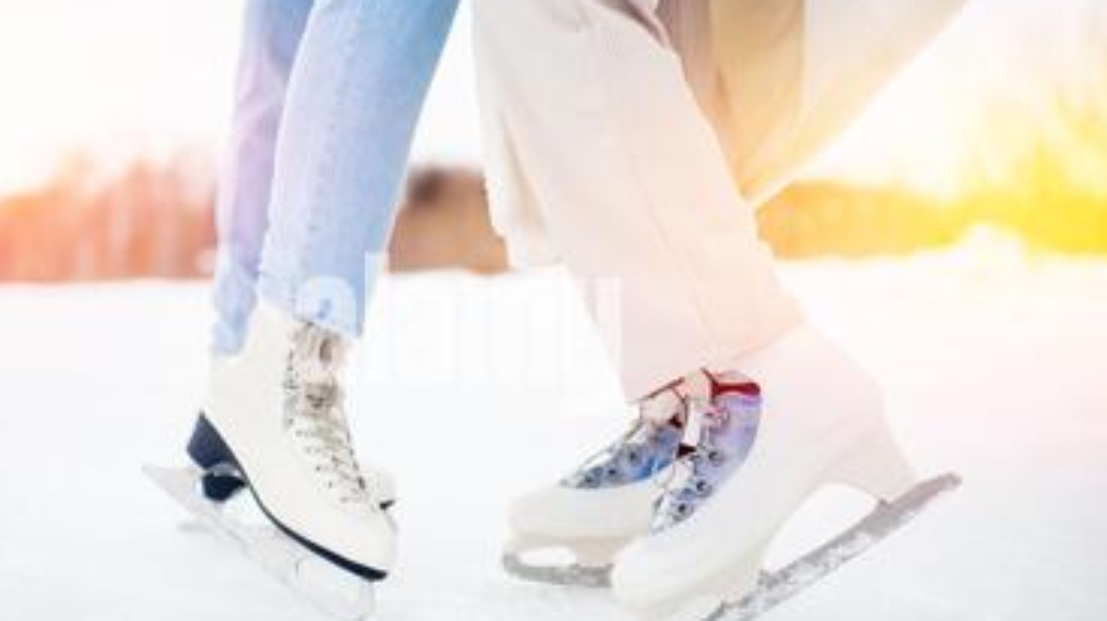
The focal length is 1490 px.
the skate heel at (876, 465) width estimate: 5.6 centimeters.
the skate heel at (876, 465) distance from viewpoint: 109.9 centimeters.
sensor-to-skate blade at (800, 574) distance: 108.0 centimeters.
